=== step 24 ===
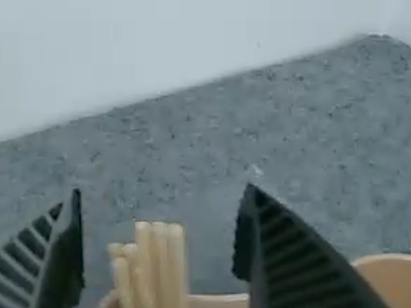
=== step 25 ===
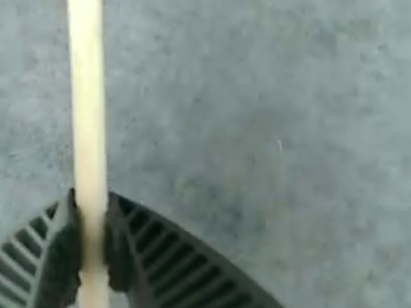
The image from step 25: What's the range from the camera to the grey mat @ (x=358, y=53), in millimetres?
291
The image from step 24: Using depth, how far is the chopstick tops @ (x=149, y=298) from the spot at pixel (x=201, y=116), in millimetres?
355
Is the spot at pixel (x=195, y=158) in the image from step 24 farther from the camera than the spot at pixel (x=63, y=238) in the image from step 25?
Yes
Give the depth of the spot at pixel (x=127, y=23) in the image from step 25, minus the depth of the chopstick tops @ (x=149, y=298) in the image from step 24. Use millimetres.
38
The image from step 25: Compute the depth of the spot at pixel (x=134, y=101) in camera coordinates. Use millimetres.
255
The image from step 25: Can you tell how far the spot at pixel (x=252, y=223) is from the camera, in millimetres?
267
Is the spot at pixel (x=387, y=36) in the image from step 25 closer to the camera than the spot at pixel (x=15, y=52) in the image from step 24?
Yes
